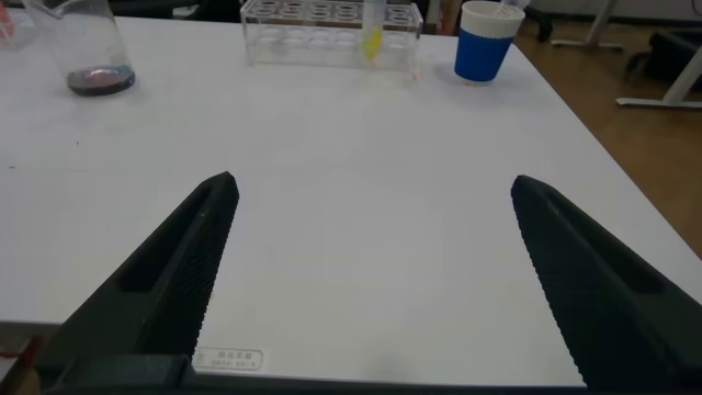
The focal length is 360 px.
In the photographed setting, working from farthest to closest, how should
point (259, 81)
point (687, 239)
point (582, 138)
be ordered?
point (687, 239) > point (259, 81) > point (582, 138)

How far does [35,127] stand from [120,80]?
102 millimetres

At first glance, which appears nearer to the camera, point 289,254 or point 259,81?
point 289,254

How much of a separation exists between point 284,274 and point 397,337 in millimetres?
90

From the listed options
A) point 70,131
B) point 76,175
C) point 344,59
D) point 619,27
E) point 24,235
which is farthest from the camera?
point 619,27

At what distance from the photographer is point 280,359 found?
8.38 inches

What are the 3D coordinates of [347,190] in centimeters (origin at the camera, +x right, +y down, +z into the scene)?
(-0.1, -1.0, 32.6)

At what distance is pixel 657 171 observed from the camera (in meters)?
1.58

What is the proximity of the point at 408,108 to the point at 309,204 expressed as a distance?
0.21 metres

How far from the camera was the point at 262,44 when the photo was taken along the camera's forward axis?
0.51 meters

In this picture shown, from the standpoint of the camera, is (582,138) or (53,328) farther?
(582,138)

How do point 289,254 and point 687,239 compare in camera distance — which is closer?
point 289,254

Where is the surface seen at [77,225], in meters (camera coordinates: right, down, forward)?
(-0.215, 0.019, 0.280)

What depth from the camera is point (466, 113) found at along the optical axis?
1.433 feet

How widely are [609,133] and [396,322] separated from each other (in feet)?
6.76

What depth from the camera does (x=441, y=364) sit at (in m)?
0.22

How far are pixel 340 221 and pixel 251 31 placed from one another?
351 mm

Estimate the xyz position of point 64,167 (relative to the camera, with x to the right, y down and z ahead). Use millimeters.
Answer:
(-265, -32, 329)

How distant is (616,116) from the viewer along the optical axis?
1.91 metres

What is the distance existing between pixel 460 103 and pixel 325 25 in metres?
0.25

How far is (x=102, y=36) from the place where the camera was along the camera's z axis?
38.9 cm

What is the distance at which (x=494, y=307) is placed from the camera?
246 mm

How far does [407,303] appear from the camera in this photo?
0.803ft
